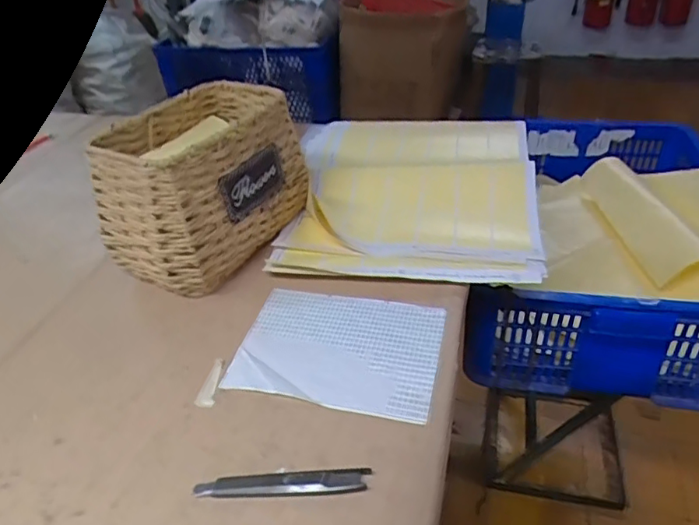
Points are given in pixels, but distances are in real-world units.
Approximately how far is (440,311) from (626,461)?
99.6cm

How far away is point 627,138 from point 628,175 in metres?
0.155

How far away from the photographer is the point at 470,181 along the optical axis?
750mm

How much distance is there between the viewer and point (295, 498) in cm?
43.3

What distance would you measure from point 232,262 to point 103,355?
0.555 feet

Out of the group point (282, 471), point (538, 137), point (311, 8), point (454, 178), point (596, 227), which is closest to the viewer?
point (282, 471)

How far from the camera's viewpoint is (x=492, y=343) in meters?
0.816

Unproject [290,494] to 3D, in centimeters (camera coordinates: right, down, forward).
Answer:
(-4.6, 18.3, 43.6)

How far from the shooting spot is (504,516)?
115.6 centimetres

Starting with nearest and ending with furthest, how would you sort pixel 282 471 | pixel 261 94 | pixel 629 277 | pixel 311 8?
1. pixel 282 471
2. pixel 261 94
3. pixel 629 277
4. pixel 311 8

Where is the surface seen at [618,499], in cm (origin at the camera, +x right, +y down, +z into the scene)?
(59.4, 52.4, 122.0)

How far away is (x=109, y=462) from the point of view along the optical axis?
472 millimetres

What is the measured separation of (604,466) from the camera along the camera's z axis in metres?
1.270

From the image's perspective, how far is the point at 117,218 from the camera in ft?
1.976

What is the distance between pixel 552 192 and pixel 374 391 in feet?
2.602

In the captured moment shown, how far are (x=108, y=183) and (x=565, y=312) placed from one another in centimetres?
57.6

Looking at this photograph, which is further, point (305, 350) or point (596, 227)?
point (596, 227)

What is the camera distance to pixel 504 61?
2348mm

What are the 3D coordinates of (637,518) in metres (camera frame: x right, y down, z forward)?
(0.599, 0.532, 1.147)

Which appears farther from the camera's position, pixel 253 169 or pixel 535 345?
pixel 535 345

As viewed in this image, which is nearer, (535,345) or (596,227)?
(535,345)

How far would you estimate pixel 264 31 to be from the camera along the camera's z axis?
205.9 cm

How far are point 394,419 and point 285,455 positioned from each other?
0.100 metres
